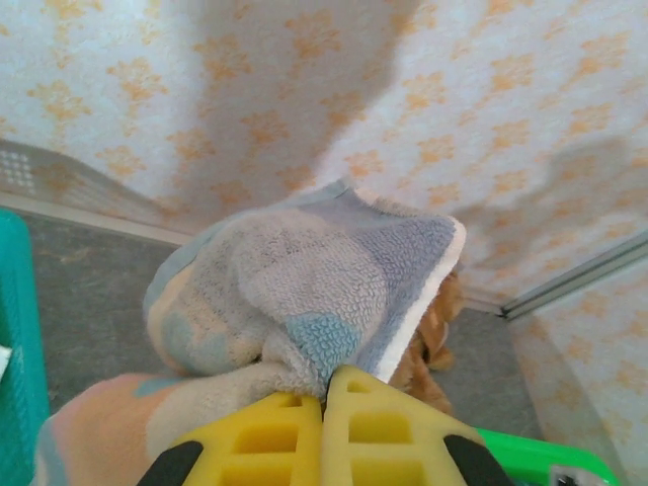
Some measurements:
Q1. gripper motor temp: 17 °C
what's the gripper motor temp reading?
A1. 17 °C

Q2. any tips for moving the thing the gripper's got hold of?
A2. Keep a firm pinch on the towel and lift it high enough that the hanging part doesn't snag on the baskets.

Q3. Give me the depth of the spot at (188,227). In millimeters, please. Return JSON.
A3. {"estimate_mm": 613}

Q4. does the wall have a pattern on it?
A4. yes, orange floral

Q5. Range to the towel at (303,294)? In millimeters, please. Return JSON.
A5. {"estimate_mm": 92}

Q6. Quick one: depth of the spot at (320,294)? In millimeters, please. Return JSON.
A6. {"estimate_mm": 92}

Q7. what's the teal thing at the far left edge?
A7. a plastic basket or bin

Q8. Measure how far the towel at (303,294) and the spot at (381,162) are from each other. In millimeters, please. Return JSON.
A8. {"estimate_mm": 465}

